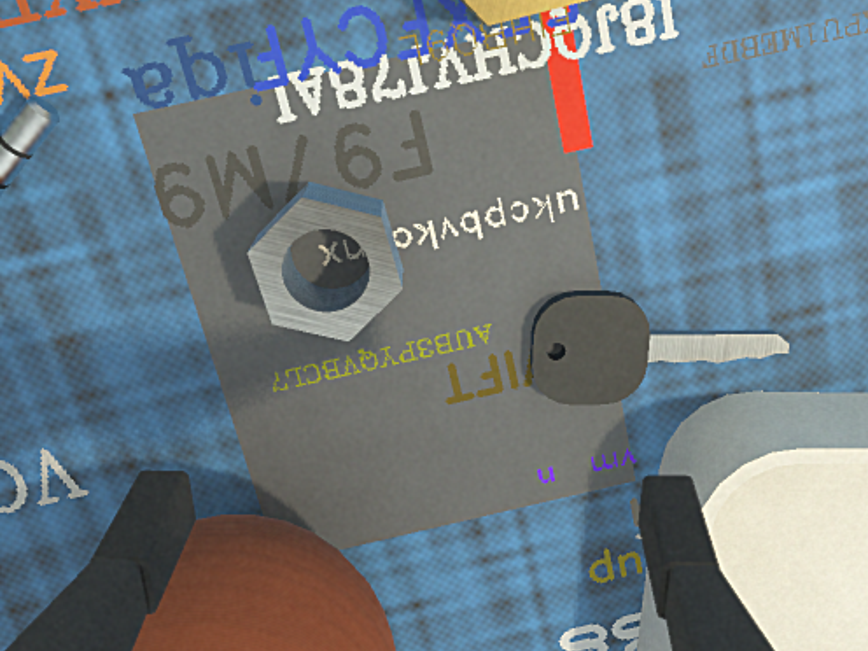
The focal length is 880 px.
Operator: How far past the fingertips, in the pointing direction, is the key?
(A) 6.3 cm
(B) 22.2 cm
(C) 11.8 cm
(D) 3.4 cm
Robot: (A) 6.3 cm
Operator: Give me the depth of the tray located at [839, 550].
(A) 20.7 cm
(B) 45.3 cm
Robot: (A) 20.7 cm
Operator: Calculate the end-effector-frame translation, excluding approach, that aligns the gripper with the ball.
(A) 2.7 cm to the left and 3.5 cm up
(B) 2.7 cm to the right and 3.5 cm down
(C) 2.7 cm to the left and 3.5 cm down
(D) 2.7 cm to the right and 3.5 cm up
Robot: (C) 2.7 cm to the left and 3.5 cm down
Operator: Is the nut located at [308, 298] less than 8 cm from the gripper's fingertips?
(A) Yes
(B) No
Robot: (A) Yes
